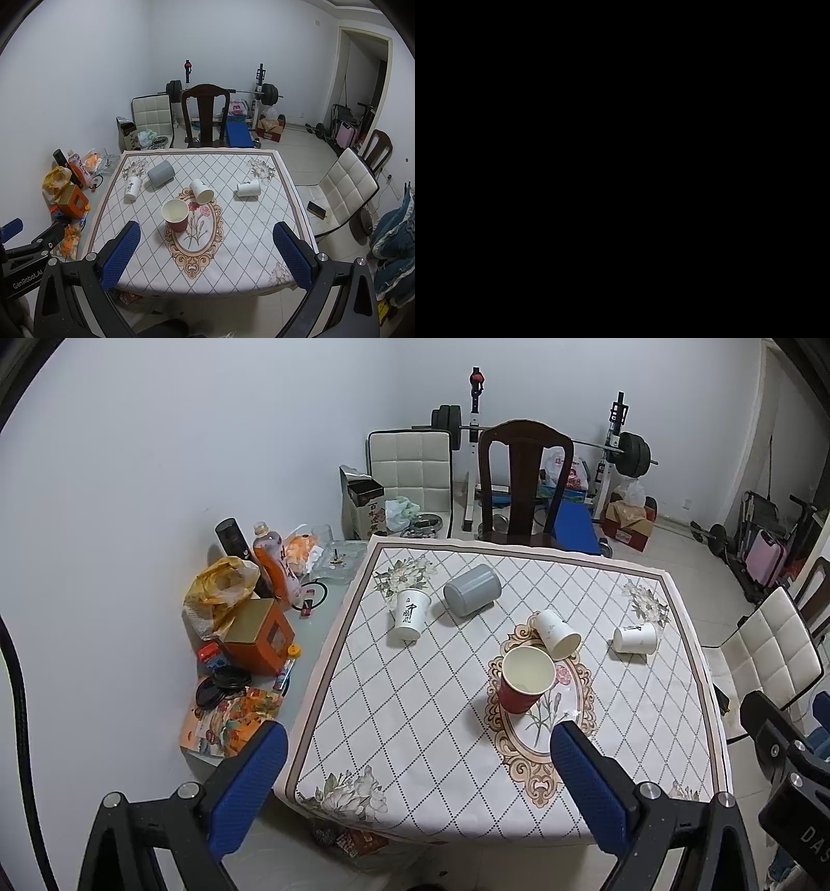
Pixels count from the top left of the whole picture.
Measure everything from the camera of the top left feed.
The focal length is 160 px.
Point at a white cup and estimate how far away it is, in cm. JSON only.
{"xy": [202, 191], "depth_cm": 60.0}
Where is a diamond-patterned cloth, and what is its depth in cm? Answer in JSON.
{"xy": [246, 234], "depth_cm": 54.5}
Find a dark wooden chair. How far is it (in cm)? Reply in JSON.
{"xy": [205, 117], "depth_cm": 136.0}
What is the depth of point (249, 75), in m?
2.00
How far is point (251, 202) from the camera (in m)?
0.64
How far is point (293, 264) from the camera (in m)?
0.08
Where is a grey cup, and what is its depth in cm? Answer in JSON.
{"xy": [161, 173], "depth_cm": 66.8}
